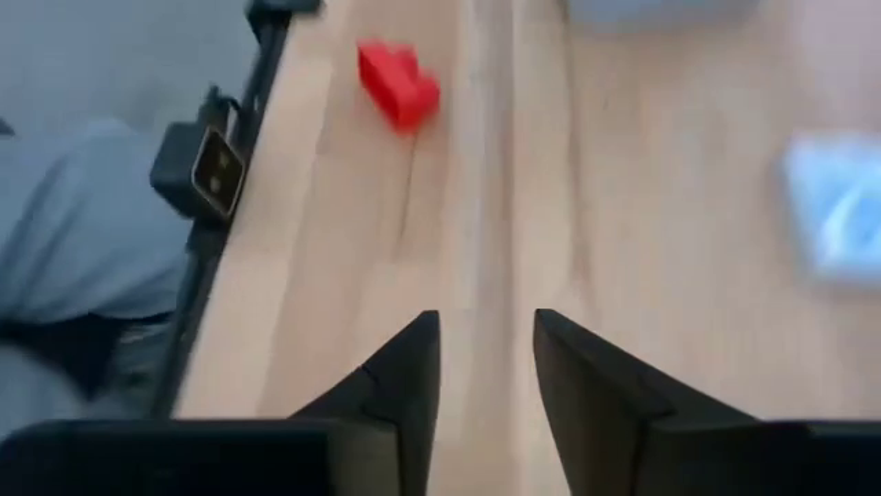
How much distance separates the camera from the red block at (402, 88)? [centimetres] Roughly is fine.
30 cm
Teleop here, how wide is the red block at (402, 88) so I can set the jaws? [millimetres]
41 mm
